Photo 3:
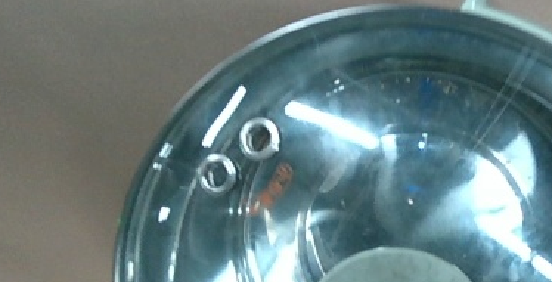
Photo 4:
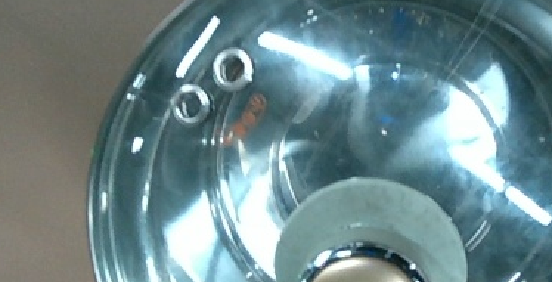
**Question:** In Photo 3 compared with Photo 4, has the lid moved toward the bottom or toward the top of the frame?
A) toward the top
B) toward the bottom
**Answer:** B

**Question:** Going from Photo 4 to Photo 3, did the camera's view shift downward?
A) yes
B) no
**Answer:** B

